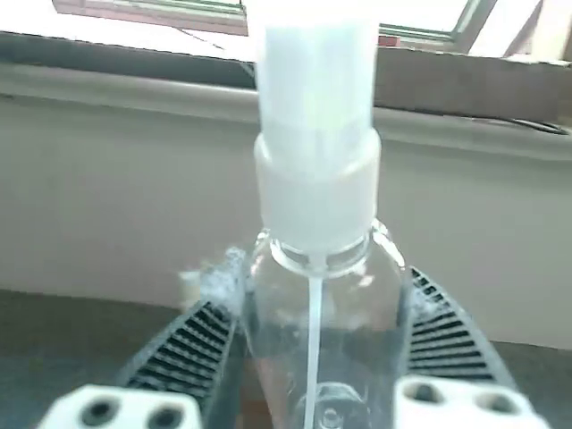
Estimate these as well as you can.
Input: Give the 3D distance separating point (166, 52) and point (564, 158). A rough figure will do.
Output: Somewhere around 15 in.
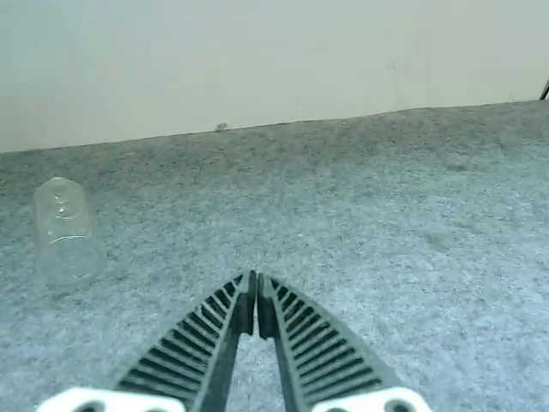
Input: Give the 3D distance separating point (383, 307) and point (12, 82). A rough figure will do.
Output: Somewhere around 16 in.
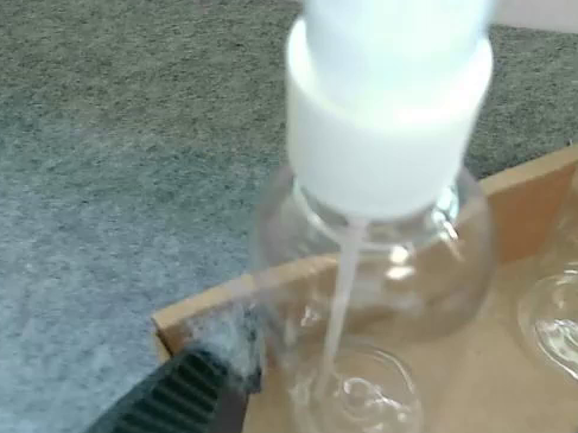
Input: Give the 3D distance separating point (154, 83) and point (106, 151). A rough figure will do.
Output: Somewhere around 2 in.
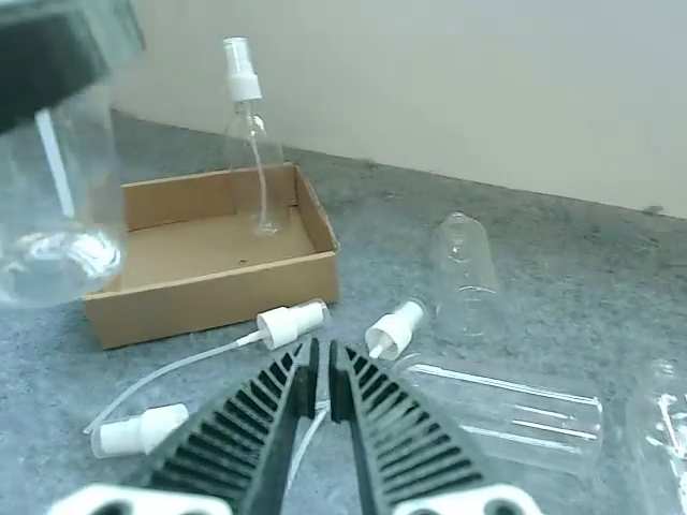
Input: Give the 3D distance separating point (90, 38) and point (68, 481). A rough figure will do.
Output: Somewhere around 9 in.
